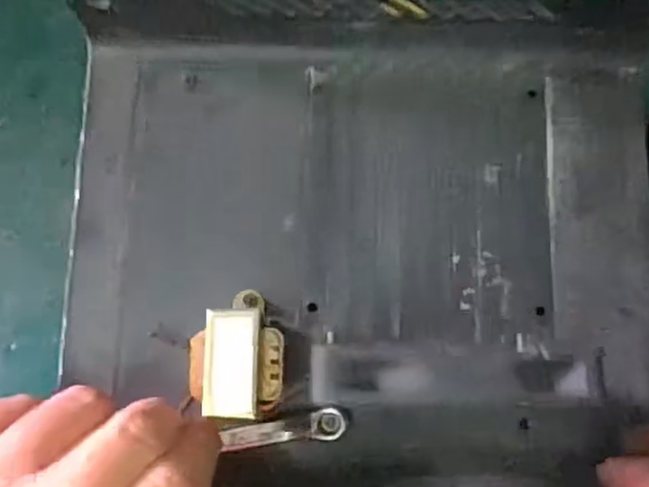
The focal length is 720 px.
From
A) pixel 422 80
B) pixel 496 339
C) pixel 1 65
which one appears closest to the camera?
pixel 496 339

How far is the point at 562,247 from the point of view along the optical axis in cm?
27.7

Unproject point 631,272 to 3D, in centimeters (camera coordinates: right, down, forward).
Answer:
(12.0, 1.2, 27.5)

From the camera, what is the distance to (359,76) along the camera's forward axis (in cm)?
29.6

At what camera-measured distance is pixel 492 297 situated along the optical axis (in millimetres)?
273

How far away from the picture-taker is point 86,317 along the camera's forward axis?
271 millimetres

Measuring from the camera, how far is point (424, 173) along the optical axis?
0.939ft

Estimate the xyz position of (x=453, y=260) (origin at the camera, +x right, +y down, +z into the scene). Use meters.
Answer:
(0.051, 0.007, 0.278)

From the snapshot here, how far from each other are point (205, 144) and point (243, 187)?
2.3cm

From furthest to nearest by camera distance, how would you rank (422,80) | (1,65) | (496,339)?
(1,65), (422,80), (496,339)

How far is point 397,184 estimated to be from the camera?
28.6cm

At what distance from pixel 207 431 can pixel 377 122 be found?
5.42 inches

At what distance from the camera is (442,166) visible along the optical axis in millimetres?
287

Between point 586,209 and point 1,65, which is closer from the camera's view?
point 586,209

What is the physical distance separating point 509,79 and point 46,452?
22.0 cm

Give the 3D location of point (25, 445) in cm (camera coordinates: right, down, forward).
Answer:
(-8.6, 5.9, 20.9)

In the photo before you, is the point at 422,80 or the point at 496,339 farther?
the point at 422,80

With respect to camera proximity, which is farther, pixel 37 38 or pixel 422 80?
pixel 37 38

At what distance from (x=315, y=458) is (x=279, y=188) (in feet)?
0.34

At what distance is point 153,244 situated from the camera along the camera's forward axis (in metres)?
0.28

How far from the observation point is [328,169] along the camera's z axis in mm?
289

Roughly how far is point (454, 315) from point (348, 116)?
0.09 metres
